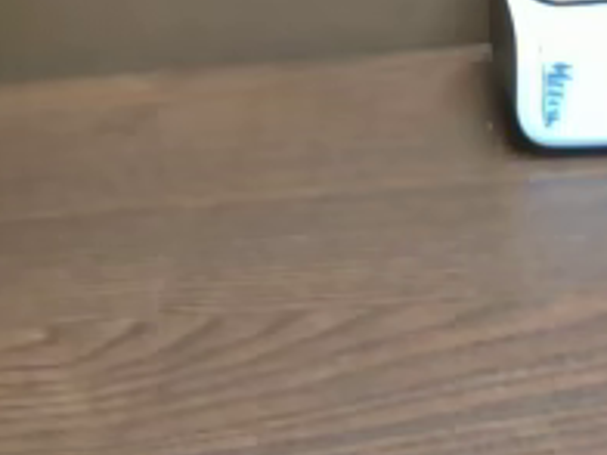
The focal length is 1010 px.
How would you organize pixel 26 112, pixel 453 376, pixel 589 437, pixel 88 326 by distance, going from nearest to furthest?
pixel 589 437, pixel 453 376, pixel 88 326, pixel 26 112

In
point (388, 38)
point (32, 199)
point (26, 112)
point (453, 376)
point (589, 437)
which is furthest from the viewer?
point (388, 38)

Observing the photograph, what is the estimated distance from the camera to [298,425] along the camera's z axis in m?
0.351

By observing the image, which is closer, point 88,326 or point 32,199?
point 88,326

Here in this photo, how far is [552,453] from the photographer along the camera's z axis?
338 millimetres

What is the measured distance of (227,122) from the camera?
553 mm

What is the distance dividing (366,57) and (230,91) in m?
0.088

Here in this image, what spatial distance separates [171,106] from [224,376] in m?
0.243

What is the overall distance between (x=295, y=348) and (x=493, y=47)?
27.1cm

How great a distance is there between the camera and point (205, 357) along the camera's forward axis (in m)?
0.383

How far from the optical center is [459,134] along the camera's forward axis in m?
0.529

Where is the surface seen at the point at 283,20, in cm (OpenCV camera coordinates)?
(-1.4, -12.7, 61.6)

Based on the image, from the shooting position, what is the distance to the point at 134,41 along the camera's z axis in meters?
0.618

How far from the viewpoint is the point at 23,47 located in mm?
616

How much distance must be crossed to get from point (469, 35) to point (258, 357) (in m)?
0.317

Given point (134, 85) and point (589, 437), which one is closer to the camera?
point (589, 437)

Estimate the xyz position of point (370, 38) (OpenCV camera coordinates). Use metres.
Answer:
(0.039, -0.116, 0.625)

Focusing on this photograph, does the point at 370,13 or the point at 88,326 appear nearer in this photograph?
the point at 88,326

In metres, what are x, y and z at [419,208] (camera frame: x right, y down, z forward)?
(0.051, -0.009, 0.468)

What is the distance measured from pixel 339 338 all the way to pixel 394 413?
0.148ft

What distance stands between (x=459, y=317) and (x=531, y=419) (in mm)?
60

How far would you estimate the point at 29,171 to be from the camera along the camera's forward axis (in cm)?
51.9

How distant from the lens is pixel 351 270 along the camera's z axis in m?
0.429
